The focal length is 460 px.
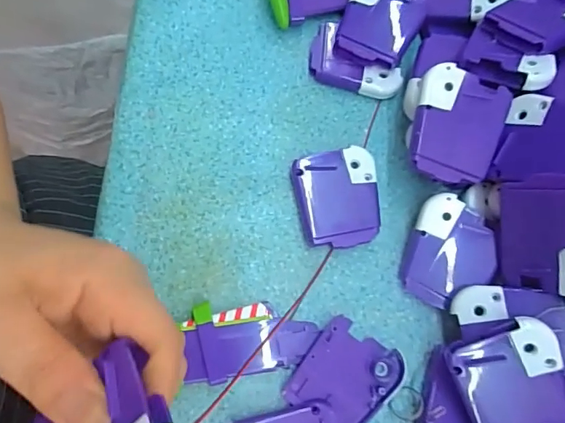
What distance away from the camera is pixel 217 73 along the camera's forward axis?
31.6 centimetres

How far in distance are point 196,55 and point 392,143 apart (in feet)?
0.484

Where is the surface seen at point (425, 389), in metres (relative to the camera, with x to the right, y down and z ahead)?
(0.082, 0.102, 0.264)

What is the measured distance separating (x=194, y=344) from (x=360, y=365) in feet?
0.312

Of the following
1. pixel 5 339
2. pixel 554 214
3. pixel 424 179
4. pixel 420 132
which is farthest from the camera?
pixel 424 179

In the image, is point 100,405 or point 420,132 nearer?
point 100,405

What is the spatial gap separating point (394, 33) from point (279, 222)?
0.145 m

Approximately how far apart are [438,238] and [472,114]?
0.074m

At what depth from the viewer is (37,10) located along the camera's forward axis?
81.7 cm

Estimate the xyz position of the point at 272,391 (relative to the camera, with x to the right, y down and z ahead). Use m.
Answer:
(-0.006, 0.101, 0.257)

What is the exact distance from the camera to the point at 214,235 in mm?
281

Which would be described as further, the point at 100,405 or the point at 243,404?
the point at 243,404

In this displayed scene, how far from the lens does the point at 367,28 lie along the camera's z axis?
308mm

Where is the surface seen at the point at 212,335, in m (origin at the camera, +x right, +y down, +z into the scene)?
(-0.039, 0.070, 0.257)

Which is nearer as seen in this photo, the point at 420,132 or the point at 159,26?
the point at 420,132

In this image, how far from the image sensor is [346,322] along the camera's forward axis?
0.265 m

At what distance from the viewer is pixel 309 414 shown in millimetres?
244

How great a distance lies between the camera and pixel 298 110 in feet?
1.026

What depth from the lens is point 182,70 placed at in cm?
31.4

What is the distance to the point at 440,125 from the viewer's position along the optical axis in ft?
0.866

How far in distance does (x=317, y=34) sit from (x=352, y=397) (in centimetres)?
24.0

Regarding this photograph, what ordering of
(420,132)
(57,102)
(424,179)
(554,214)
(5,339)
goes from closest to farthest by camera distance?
1. (5,339)
2. (554,214)
3. (420,132)
4. (424,179)
5. (57,102)

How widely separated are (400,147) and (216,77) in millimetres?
133
